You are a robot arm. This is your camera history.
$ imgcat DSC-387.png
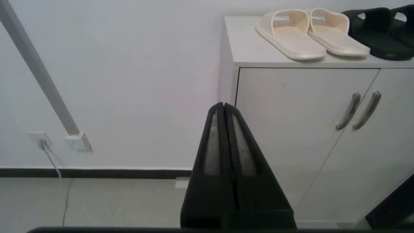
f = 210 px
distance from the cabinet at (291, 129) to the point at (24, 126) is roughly 88.9 centimeters
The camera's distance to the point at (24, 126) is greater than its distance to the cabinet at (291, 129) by 33.7 centimeters.
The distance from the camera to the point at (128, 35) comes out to 55.2 centimeters.
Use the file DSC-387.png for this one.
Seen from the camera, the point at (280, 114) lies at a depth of 38.9 centimeters.
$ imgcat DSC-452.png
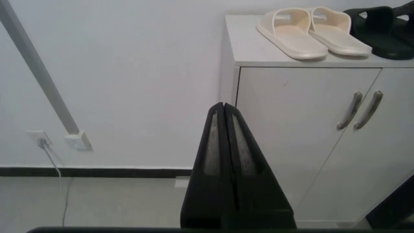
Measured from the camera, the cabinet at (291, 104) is 37.3 centimeters away.
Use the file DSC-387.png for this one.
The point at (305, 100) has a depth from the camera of 37.0 centimeters.
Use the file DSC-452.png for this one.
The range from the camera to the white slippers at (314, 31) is 37.6 centimeters.
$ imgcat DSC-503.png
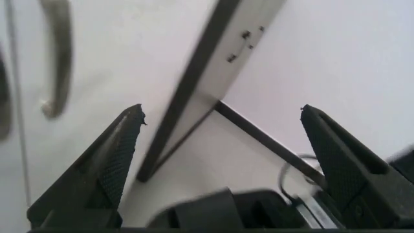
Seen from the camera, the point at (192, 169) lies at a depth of 96.9 centimeters.
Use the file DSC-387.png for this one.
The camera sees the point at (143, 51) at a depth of 58.2 centimeters.
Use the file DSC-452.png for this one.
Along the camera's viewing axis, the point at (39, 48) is 56.8 centimeters out.
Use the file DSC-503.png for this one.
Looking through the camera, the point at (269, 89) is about 115.4 centimeters away.
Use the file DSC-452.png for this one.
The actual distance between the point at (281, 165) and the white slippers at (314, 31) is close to 29.3 centimeters.
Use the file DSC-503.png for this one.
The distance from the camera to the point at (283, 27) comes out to 100.2 centimeters.
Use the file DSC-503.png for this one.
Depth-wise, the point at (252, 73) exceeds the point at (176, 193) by 29.4 centimeters.
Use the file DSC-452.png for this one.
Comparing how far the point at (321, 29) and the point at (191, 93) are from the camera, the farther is the point at (191, 93).
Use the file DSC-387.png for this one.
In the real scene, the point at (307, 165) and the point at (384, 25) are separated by 31.8 centimeters, point to point.
